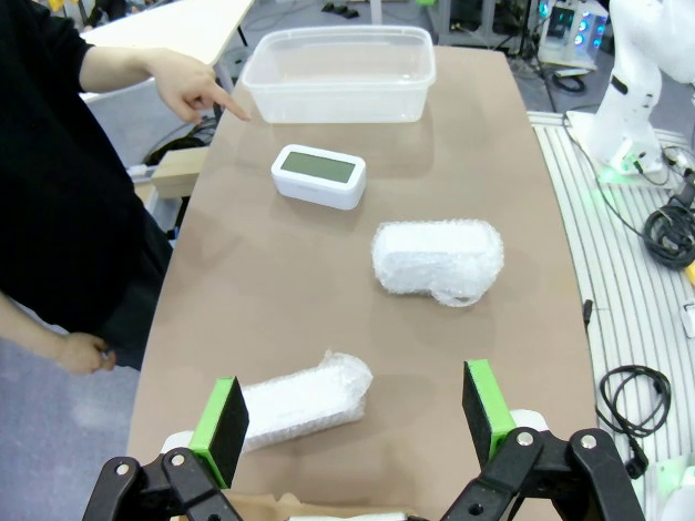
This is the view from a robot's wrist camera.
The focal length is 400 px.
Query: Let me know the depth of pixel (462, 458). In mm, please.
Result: 409 mm.
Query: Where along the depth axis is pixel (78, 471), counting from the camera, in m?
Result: Roughly 1.271 m from the viewpoint.
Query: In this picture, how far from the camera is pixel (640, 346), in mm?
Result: Maybe 574 mm.
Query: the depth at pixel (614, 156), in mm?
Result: Somewhere near 745 mm.
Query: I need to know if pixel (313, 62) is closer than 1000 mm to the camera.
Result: yes
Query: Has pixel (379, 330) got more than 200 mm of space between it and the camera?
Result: yes
